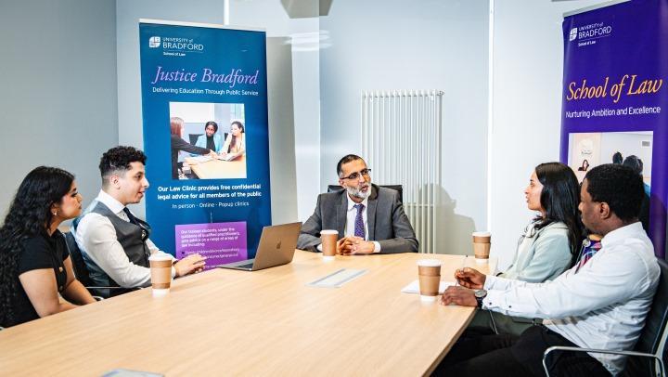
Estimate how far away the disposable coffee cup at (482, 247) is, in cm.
337.3
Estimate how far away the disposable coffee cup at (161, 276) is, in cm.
256.6
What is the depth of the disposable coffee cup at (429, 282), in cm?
240.8
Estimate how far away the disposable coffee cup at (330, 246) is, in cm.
344.3
